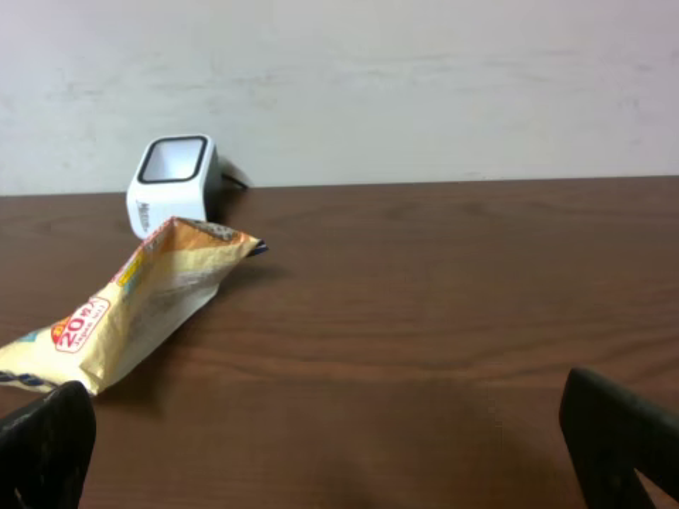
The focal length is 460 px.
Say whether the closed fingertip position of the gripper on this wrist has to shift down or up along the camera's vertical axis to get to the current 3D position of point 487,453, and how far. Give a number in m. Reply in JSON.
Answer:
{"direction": "down", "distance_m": 0.080}

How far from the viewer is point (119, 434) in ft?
0.960

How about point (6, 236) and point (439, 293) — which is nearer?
point (439, 293)

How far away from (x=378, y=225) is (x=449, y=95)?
0.609 ft

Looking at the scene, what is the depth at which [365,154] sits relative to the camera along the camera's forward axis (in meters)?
0.599

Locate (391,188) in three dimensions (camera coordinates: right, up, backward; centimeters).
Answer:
(6.6, 8.5, -59.5)

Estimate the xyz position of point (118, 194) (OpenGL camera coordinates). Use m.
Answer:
(-0.319, 0.087, -0.644)

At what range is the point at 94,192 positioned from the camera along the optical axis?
0.656 meters

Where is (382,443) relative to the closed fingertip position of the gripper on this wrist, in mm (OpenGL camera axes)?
(30, -79, -183)

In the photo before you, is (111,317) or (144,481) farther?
(111,317)

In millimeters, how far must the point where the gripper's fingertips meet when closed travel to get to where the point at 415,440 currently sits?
206

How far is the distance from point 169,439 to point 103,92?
483 mm

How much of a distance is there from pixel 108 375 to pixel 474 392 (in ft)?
0.774

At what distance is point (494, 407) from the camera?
0.969 ft

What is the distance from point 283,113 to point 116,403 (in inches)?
15.60

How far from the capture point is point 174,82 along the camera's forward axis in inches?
22.35

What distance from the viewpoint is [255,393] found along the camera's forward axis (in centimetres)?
31.6

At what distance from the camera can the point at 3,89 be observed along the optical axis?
58.6 centimetres

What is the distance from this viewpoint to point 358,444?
0.278m

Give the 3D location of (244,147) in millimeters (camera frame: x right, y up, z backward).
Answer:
(-128, 142, -606)

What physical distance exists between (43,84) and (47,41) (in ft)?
0.184

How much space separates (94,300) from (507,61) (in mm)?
493

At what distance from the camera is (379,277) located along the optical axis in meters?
0.427

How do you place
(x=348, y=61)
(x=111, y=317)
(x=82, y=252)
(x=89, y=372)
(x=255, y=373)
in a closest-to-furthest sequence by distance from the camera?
(x=89, y=372)
(x=111, y=317)
(x=255, y=373)
(x=82, y=252)
(x=348, y=61)

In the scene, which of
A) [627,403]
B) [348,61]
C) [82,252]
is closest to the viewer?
[627,403]

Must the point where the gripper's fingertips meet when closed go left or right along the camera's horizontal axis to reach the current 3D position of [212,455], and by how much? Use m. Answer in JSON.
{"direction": "left", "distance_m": 0.073}

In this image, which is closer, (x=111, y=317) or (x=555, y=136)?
(x=111, y=317)
